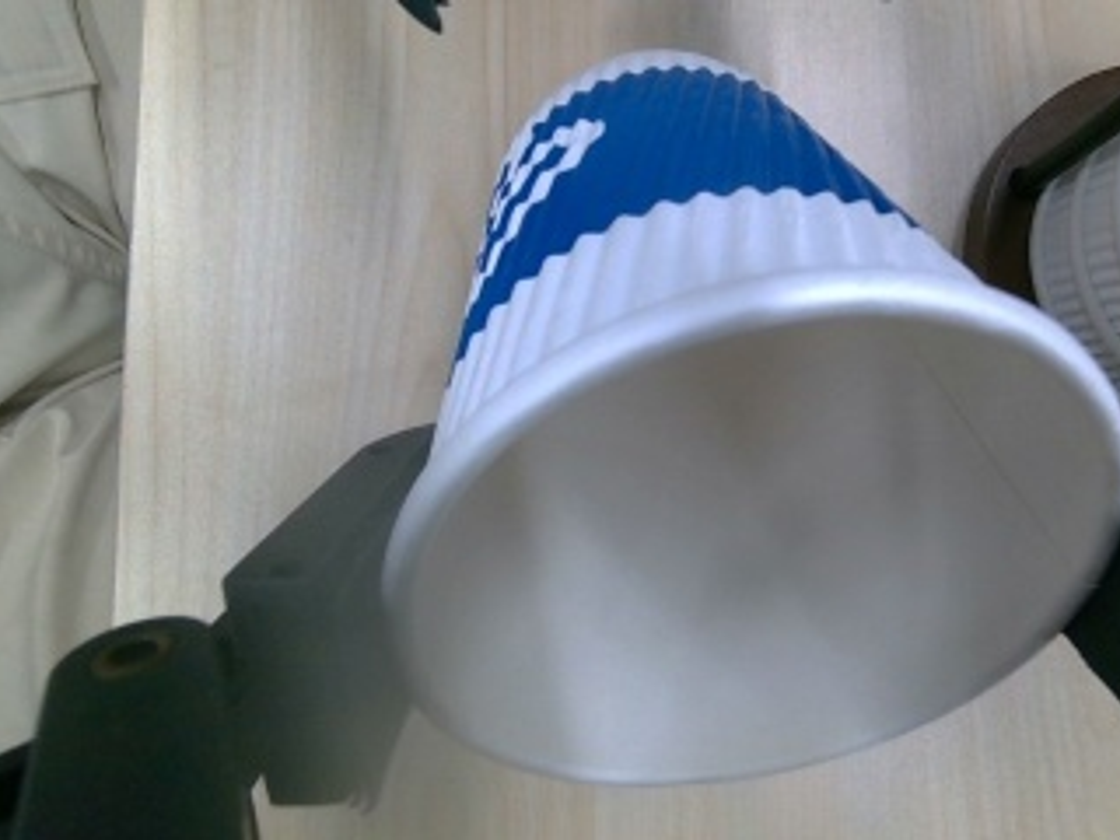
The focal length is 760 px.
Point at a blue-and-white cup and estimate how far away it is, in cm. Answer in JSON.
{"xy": [764, 512], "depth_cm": 9.5}
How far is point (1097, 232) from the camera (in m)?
0.16
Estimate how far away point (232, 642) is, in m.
0.06
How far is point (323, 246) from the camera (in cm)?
17.9
